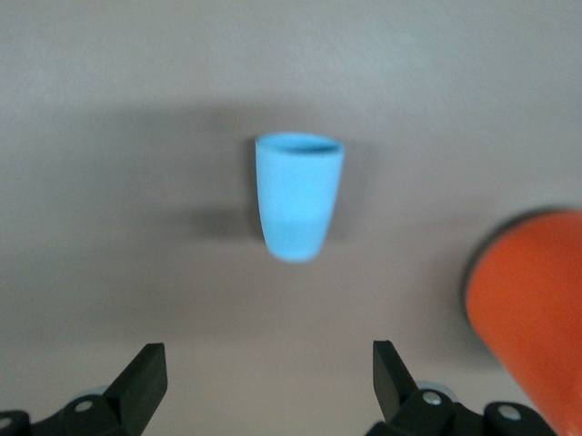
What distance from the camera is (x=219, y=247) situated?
37.8 centimetres

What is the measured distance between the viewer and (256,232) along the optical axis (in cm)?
37.2

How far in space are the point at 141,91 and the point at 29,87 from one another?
103mm

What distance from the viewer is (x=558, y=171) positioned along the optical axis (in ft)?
1.14

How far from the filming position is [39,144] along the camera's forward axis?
1.117 feet

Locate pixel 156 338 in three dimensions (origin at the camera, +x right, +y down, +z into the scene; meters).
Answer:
(-0.164, 0.143, 0.420)

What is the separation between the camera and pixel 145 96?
1.066 ft

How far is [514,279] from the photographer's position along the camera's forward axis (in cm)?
31.7

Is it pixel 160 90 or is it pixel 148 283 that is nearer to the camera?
pixel 160 90

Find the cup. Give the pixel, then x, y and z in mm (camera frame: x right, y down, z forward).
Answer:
[298,194], at (4, -21, 295)

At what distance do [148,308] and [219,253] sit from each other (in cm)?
11.2

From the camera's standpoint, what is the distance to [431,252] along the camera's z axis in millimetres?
379

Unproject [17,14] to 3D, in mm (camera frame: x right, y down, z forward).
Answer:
(-237, -176, 302)

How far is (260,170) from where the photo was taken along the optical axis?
0.998 ft

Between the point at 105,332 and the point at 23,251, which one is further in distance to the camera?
the point at 105,332

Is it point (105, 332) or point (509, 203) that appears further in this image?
point (105, 332)

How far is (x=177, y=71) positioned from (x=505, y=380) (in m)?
0.52

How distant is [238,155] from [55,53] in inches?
7.28
